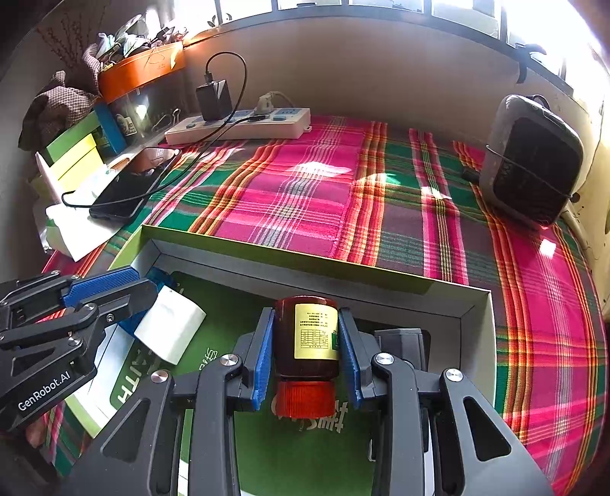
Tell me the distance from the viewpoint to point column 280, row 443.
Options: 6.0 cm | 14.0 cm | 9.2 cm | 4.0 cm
9.2 cm

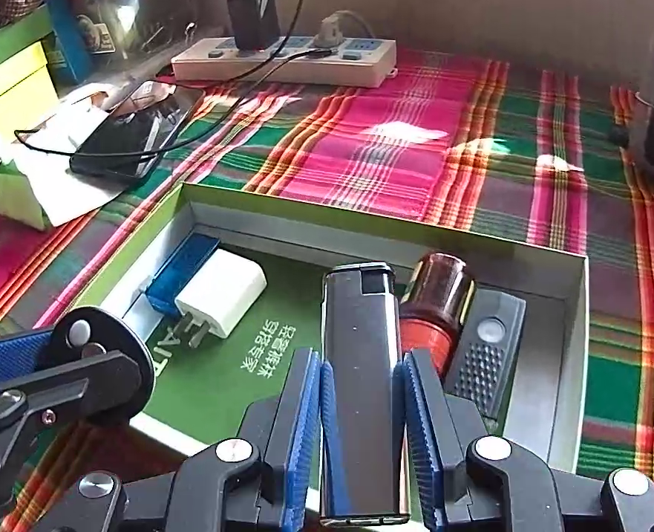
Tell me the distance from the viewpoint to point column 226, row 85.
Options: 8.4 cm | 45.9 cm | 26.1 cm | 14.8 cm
45.9 cm

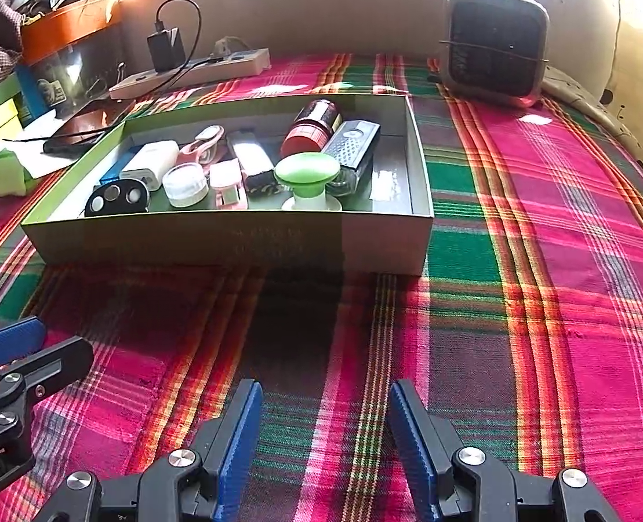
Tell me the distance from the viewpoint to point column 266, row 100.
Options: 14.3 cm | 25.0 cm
25.0 cm

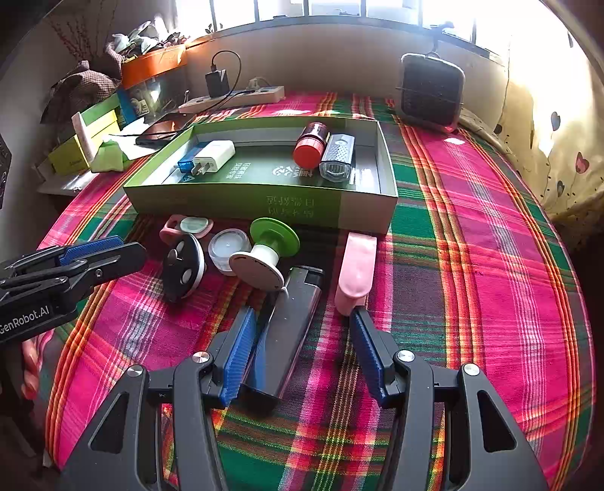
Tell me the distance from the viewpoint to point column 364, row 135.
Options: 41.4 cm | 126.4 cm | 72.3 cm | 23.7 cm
23.7 cm

